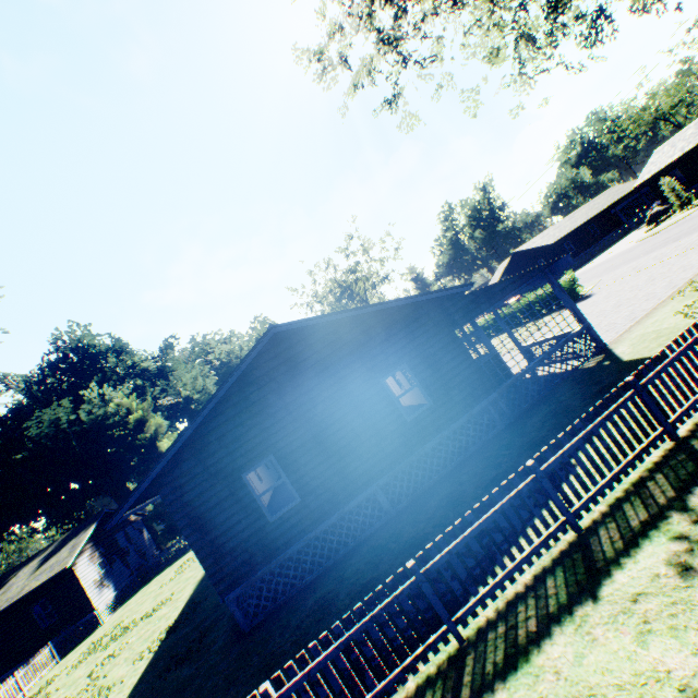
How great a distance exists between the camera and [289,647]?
24.9 ft

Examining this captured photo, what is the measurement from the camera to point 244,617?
9.56 m

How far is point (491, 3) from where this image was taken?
14.8 m

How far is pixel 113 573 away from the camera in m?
26.0

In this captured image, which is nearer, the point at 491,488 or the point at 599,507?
the point at 599,507

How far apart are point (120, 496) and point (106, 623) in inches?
901

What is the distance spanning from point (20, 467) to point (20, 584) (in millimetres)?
14412

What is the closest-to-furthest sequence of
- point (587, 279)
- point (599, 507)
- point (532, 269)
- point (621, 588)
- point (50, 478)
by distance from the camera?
point (621, 588) < point (599, 507) < point (532, 269) < point (587, 279) < point (50, 478)

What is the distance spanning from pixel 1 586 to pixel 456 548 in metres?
35.2

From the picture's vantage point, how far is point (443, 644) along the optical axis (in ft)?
16.7

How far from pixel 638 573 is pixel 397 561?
4922 mm

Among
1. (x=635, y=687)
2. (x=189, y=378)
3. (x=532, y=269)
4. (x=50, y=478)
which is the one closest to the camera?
(x=635, y=687)

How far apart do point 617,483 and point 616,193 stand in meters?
62.3

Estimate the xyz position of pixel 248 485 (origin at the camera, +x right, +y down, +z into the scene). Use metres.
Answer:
(-2.92, 3.96, 10.09)

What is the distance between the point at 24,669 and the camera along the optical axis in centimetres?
1862

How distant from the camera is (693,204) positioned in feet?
100

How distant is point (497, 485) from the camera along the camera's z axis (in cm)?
838

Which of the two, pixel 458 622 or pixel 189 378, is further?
pixel 189 378

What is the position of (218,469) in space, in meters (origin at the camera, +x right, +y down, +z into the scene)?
(-3.76, 3.48, 10.08)

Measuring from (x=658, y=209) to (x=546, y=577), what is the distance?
46.9 meters

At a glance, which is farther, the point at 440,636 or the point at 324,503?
the point at 324,503

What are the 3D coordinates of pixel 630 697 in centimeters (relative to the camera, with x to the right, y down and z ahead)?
(272, 336, 336)

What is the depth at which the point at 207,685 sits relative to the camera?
8219 mm
